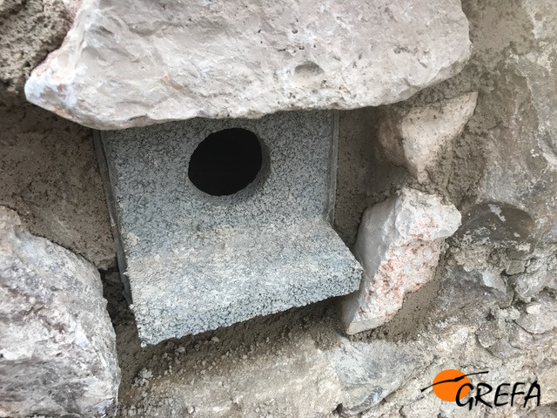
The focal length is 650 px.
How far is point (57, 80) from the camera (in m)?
0.35
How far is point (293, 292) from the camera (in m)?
0.45
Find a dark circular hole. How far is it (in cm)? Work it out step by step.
Position in the image: (225, 162)
Edge pixels: (191, 182), (258, 140)
Apparent size = sqrt((258 - 191)^2 + (182 - 140)^2) = 79 px
Real size ≈ 7.3 cm
Distance = focal length * real size / apparent size = 650 * 7.3 / 79 = 60.1 cm
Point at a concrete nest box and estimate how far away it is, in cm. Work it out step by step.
Position in the image: (225, 219)
Edge pixels: (118, 237), (332, 200)
Apparent size = sqrt((332 - 118)^2 + (237 - 200)^2) = 217 px
Real size ≈ 15.5 cm
Distance = focal length * real size / apparent size = 650 * 15.5 / 217 = 46.4 cm
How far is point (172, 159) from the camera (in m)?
0.45
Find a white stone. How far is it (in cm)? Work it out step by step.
Position in the image: (396, 254)
Edge pixels: (351, 333), (432, 195)
Apparent size = sqrt((432 - 351)^2 + (333 - 195)^2) = 160 px
Real size ≈ 12.2 cm
Distance = focal length * real size / apparent size = 650 * 12.2 / 160 = 49.6 cm
